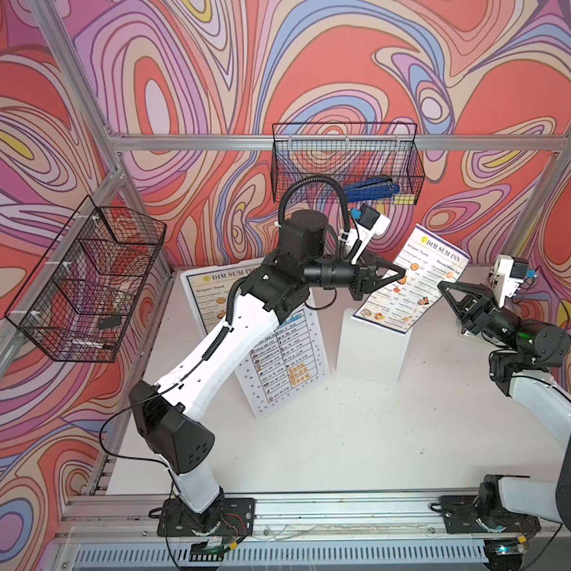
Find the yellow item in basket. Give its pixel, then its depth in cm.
(400, 198), 85.5 cm
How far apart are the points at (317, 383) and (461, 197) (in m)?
0.700
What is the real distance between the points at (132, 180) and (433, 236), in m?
0.860
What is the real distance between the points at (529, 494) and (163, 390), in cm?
58.9
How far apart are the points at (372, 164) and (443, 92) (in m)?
0.236
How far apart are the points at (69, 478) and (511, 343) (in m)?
0.979
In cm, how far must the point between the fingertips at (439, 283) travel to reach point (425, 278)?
4.0
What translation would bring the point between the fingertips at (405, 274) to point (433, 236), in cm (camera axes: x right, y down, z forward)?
4.6, -6.6, -0.6
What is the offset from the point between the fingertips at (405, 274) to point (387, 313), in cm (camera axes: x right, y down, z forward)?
-2.0, 7.1, 5.9
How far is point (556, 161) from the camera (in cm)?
94.3
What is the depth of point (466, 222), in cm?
113.3
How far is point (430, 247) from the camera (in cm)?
61.4
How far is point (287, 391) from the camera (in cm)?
89.7
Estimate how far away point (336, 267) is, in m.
0.571
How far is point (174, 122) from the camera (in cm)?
89.1
